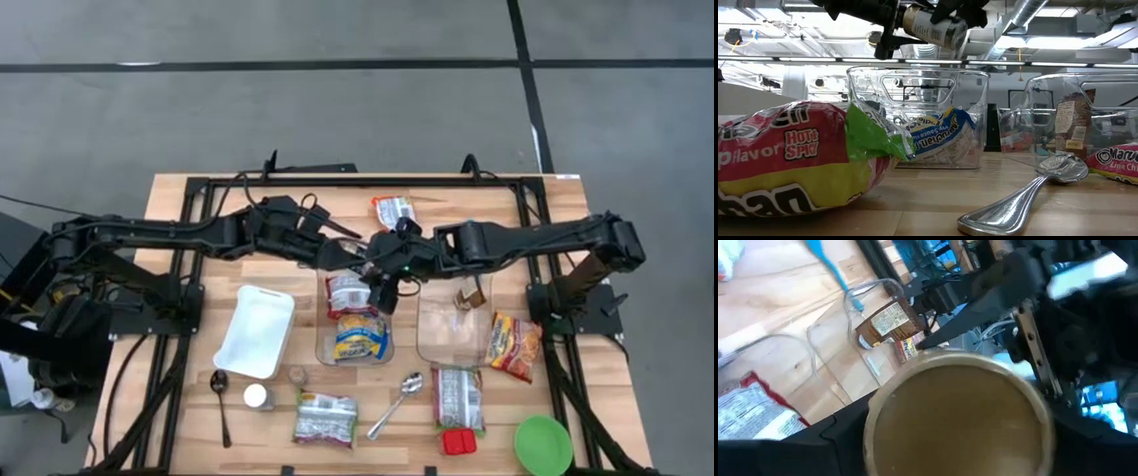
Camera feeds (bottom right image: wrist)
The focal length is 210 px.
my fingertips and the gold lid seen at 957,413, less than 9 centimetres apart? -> Yes
